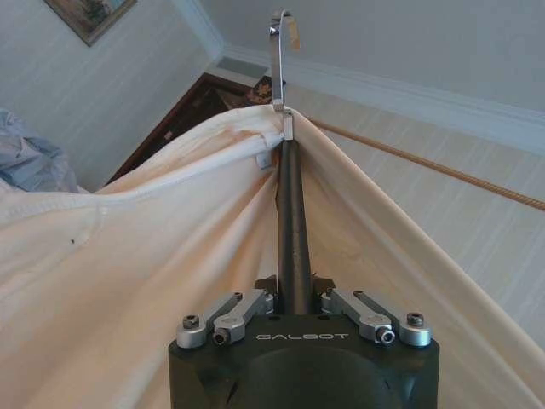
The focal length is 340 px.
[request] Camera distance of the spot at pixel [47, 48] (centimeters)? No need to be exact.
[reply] Approximately 271 centimeters.
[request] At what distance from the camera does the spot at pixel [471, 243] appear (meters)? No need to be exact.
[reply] Approximately 1.84 meters.
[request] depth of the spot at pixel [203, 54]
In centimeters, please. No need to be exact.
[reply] Approximately 366 centimeters.
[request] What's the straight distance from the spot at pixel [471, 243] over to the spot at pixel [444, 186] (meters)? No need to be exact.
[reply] Approximately 0.39 meters.
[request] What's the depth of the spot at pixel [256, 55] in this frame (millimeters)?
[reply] Approximately 3467 millimeters.
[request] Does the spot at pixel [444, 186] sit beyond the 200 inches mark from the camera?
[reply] Nope.
